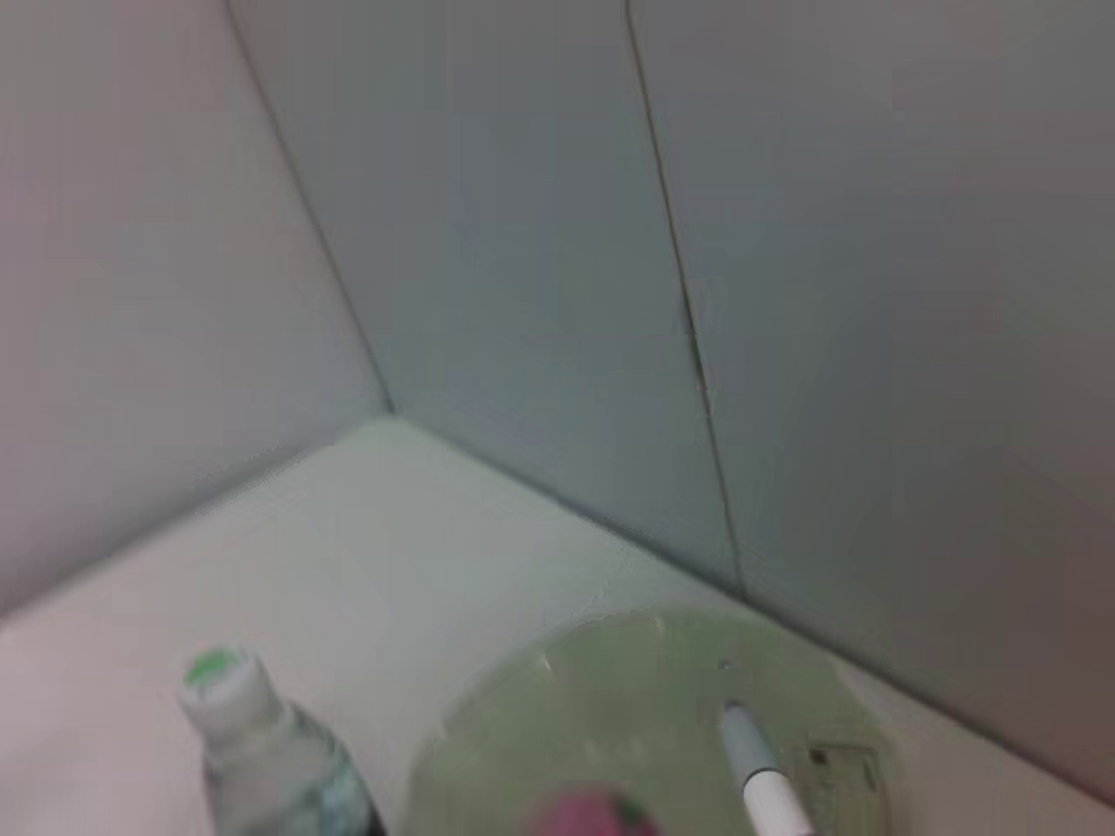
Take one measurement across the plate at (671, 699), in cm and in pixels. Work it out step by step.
Real span: about 20.1 cm
Edges: (446, 722), (877, 722)
Span in pixels = 877 - 446 = 431 px
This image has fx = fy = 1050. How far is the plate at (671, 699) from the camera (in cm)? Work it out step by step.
Distance = focal length * real span / span in pixels = 1050 * 20.1 / 431 = 49.0 cm
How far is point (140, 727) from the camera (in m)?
0.645
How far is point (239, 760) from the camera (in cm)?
40.6
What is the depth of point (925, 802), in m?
0.486
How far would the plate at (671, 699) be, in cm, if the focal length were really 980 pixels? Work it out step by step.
Distance = focal length * real span / span in pixels = 980 * 20.1 / 431 = 45.7 cm
